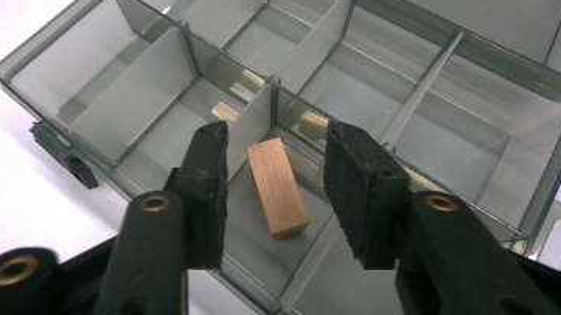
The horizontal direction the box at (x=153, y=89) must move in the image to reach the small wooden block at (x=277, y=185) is right.
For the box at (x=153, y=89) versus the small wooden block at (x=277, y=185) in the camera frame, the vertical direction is up.
